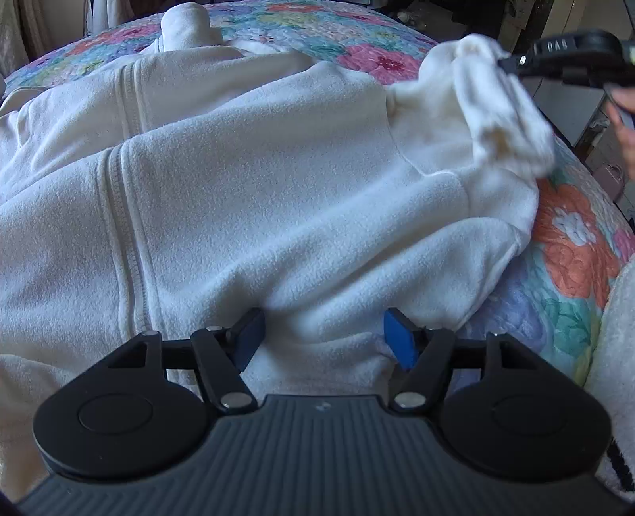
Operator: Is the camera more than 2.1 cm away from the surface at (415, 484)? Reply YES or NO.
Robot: YES.
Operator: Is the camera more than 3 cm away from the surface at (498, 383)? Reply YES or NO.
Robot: YES.
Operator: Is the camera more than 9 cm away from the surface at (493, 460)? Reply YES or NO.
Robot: NO.
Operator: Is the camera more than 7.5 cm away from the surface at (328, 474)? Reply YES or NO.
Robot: NO.
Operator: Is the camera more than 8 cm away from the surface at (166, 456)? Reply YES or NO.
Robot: NO.
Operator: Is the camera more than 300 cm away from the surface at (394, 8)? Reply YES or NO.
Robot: NO.
